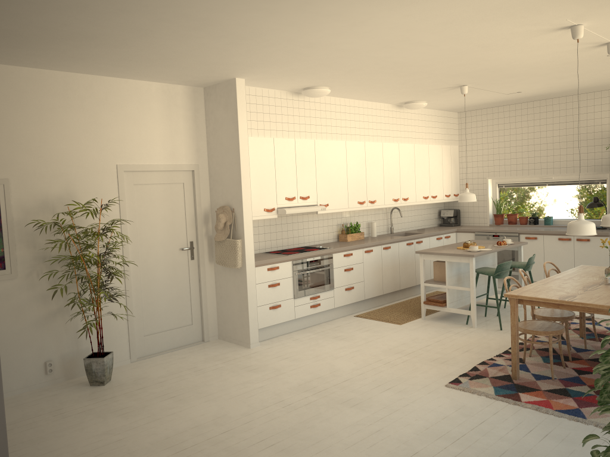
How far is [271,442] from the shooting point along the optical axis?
141 inches

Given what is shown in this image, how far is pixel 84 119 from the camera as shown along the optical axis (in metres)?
5.07

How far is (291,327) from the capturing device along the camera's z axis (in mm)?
6297

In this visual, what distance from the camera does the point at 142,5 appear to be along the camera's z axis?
331 cm

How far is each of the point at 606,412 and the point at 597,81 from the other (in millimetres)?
5809

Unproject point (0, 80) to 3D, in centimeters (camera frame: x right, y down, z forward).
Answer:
(-263, -125, 457)

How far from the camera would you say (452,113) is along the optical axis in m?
9.05

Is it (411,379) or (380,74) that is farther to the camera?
(380,74)

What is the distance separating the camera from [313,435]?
11.9ft

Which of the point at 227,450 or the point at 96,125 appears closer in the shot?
the point at 227,450

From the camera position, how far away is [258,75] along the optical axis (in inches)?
217

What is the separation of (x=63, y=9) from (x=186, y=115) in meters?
2.53

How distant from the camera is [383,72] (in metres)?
5.64

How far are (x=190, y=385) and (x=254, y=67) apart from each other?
3036 mm

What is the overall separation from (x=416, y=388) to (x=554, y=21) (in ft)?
10.2

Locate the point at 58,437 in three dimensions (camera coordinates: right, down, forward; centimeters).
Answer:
(-178, 153, 381)

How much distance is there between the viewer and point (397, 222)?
28.1 ft

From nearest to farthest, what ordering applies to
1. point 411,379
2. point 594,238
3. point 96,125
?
point 411,379 → point 96,125 → point 594,238

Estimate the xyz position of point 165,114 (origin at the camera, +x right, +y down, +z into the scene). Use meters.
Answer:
(-1.49, -1.18, 5.66)

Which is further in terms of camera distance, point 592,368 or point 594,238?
point 594,238

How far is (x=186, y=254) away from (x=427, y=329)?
290 cm

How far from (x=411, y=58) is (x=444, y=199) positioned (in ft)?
13.9

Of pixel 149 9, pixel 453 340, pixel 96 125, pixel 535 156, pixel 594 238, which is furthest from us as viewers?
pixel 535 156
